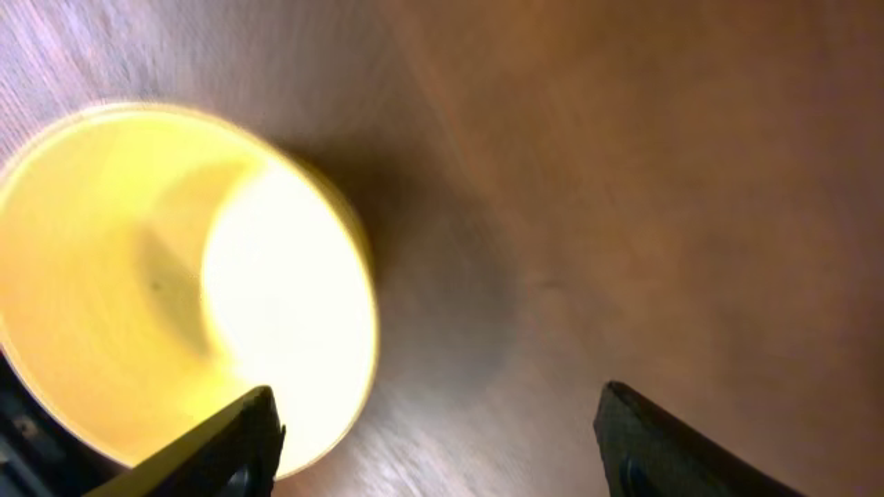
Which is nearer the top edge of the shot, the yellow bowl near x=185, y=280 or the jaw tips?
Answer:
the yellow bowl near x=185, y=280
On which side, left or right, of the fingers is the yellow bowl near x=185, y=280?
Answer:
left
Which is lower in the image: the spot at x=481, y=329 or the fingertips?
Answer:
the fingertips
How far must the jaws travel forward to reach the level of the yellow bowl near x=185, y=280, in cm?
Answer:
8.0
